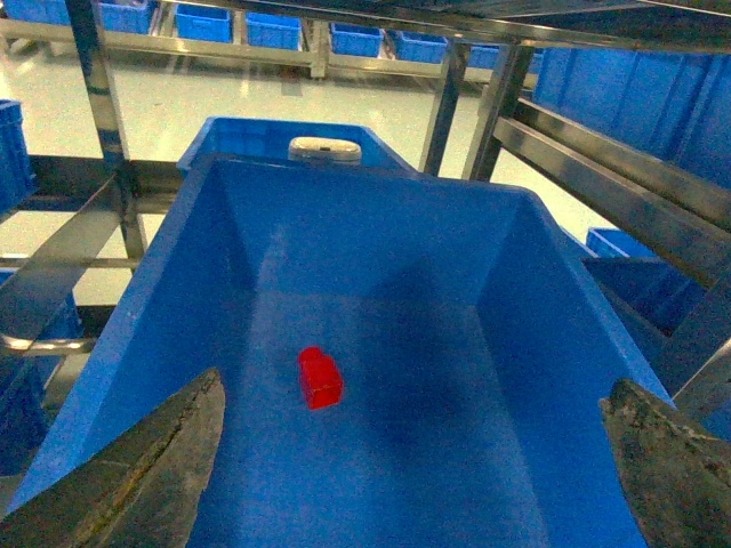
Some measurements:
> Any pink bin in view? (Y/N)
N.
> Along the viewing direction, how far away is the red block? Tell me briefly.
44.8 centimeters, roughly.
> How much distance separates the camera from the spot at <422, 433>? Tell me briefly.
Roughly 45.4 centimeters.
